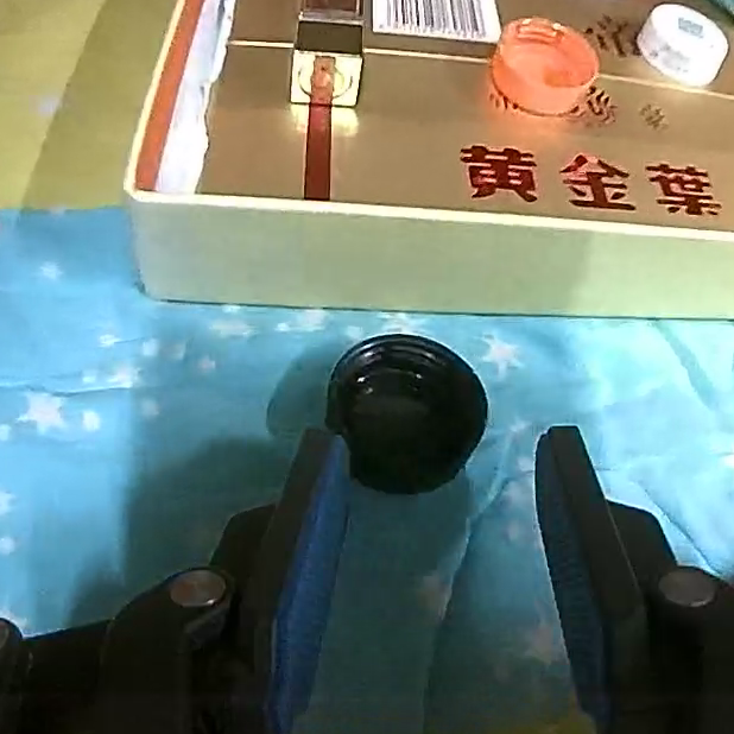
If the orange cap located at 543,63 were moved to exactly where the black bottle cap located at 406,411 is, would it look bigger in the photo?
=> yes
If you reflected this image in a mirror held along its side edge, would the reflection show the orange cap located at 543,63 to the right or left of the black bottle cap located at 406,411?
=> left
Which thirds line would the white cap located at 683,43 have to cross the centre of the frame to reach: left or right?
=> left
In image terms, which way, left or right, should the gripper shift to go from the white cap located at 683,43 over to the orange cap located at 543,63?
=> left
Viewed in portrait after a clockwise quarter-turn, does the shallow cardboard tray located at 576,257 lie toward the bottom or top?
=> bottom
